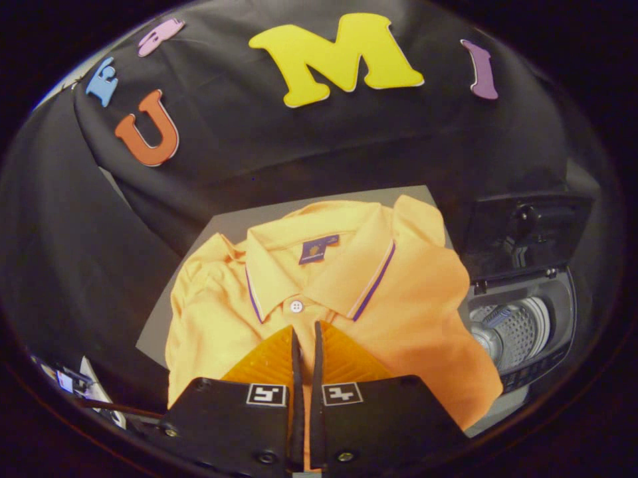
Depth estimate for the spot at (x=480, y=161), please. Don't use digits.
Fifty centimetres

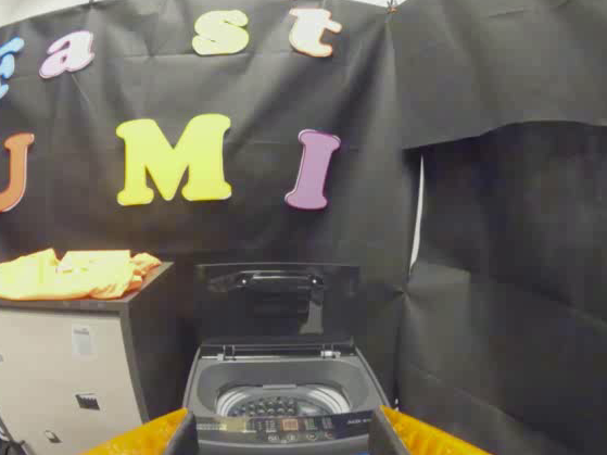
Depth estimate for the spot at (x=442, y=345), please. Don't use digits.
Ninety-five centimetres

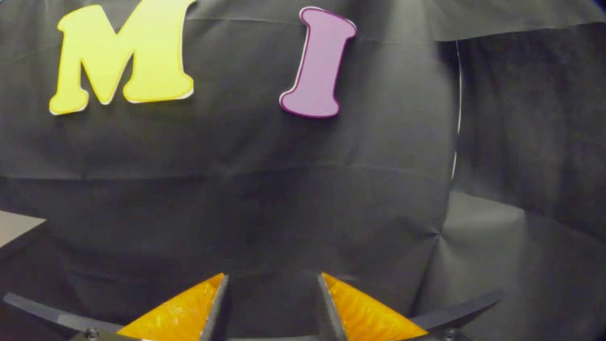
Depth estimate for the spot at (x=470, y=136), please. Don't use digits.
Fifty centimetres

